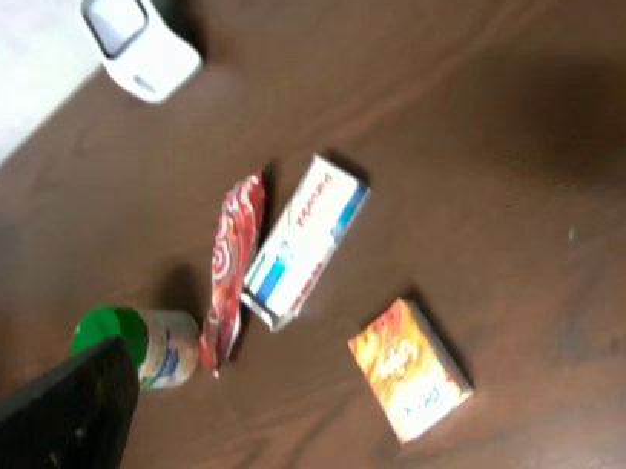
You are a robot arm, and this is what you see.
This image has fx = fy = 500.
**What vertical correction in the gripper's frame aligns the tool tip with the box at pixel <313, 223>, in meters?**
0.108 meters down.

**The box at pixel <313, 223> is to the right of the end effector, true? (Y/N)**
N.

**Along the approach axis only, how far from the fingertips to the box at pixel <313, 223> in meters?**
0.262 meters.

